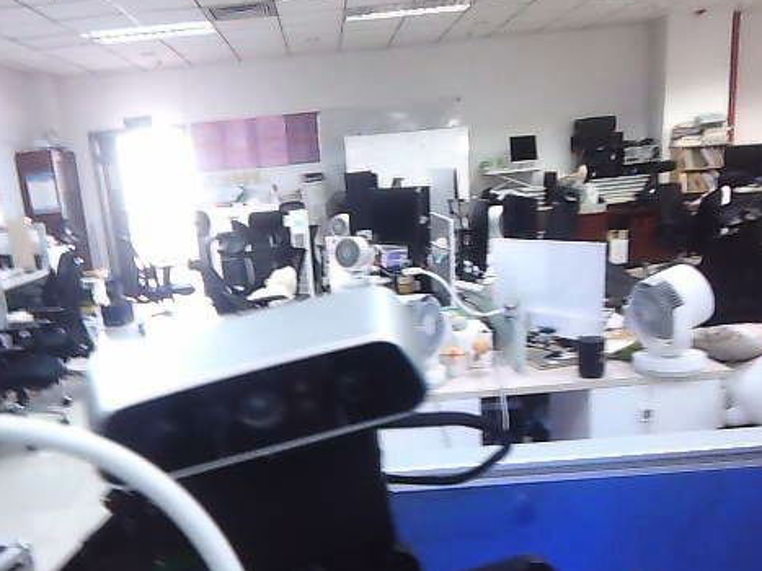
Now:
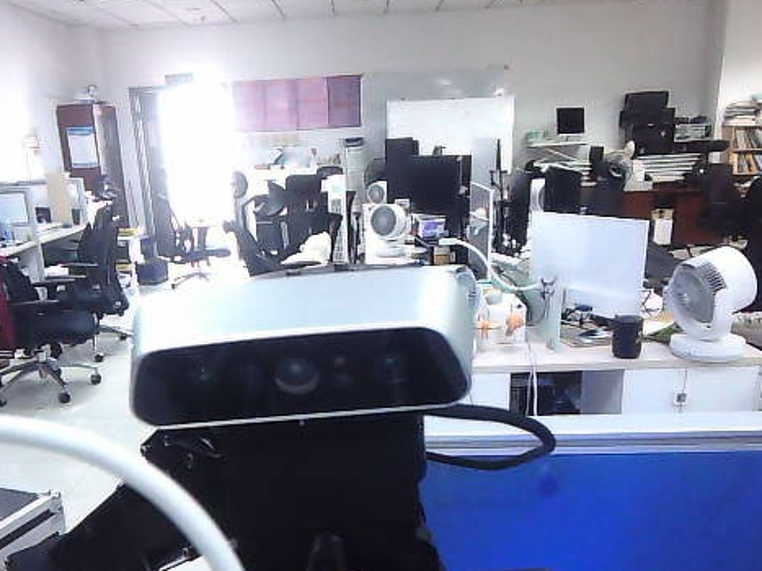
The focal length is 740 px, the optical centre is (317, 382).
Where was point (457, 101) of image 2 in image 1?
[413, 134]
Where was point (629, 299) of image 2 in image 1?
[590, 319]
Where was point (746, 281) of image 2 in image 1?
[703, 296]
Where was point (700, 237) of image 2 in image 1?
[655, 255]
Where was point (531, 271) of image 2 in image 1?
[494, 297]
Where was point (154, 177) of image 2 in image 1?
[116, 219]
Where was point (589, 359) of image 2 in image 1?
[556, 381]
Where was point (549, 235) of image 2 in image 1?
[509, 261]
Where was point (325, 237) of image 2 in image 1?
[290, 271]
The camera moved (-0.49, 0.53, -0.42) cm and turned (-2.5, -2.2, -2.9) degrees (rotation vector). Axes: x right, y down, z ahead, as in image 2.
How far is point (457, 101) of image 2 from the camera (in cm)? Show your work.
Same point in image 1: (413, 134)
Lens distortion: small
Without the rotation = (413, 134) rotated by (2.5, 2.2, 2.9) degrees = (457, 102)
Disparity in y = 102 − 101 = 1 px, too small to triangulate
Depth by eye ≈ 590.3 cm
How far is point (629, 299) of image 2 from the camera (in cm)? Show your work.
Same point in image 1: (590, 319)
Lens distortion: small
Without the rotation = (590, 319) rotated by (2.5, 2.2, 2.9) degrees = (628, 300)
Disparity in x = 628 − 629 = -1 px, too small to triangulate
Depth by eye ≈ 229.2 cm
